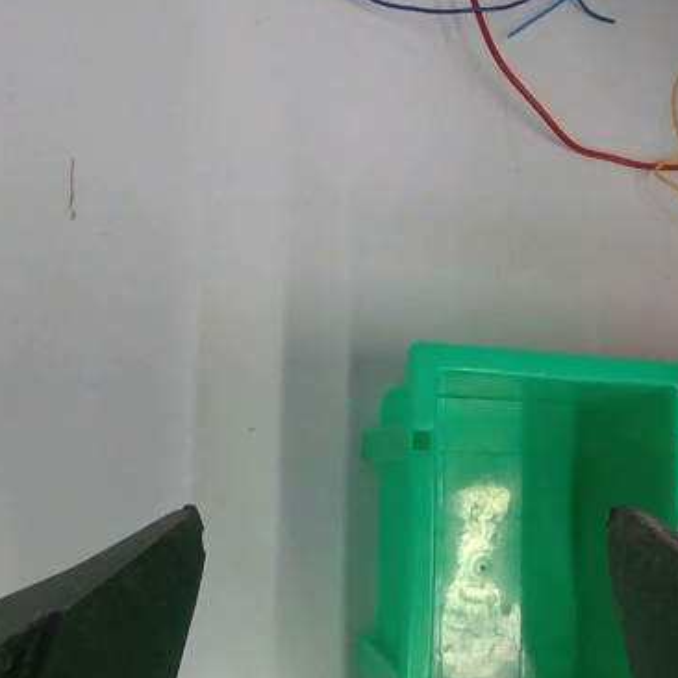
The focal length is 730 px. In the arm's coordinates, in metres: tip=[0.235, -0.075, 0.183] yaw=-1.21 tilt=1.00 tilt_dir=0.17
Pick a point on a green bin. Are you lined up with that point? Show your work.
Green bin: pixel (504, 451)
Going straight down, the gripper lands at: (292, 509)
Offset right in the image ≈ 0.101 m
Offset up in the image ≈ 0.026 m
Image right, in the arm's axes = (cos(yaw), sin(yaw)) = (cos(-1.21), sin(-1.21)) = (0.353, -0.936)
Image up, in the arm's axes = (-sin(yaw), cos(yaw)) = (0.936, 0.353)
Move = offset right * image right + offset up * image up = 0.101 * (0.353, -0.936) + 0.026 * (0.936, 0.353) = (0.060, -0.085) m
Target = tip + move = (0.235, -0.075) + (0.060, -0.085) = (0.295, -0.160) m
Length of the move = sqrt(0.060^2 + (-0.085)^2) = 0.104 m
Lined up (within 0.02 m)? 0.104 >= 0.02, so no
